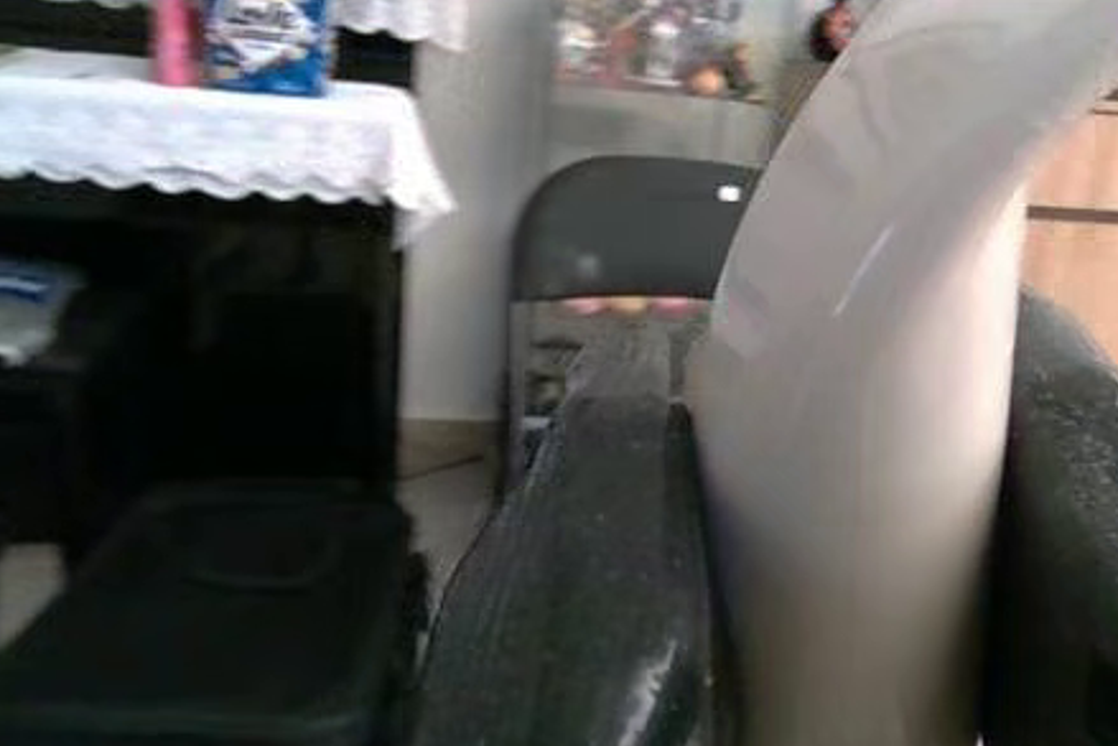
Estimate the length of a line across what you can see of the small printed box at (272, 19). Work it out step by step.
Real size ~ 14.1 cm
Endpoints: (205, 12), (334, 26)
Apparent size = sqrt((334 - 205)**2 + (26 - 12)**2) = 130 px
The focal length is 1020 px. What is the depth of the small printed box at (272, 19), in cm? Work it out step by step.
Depth = focal length * real size / apparent size = 1020 * 14.1 / 130 = 110.6 cm
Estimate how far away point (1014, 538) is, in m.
0.064
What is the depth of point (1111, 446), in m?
0.064
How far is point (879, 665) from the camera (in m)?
0.067
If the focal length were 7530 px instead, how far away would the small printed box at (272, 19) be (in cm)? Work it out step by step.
Depth = focal length * real size / apparent size = 7530 * 14.1 / 130 = 816.7 cm
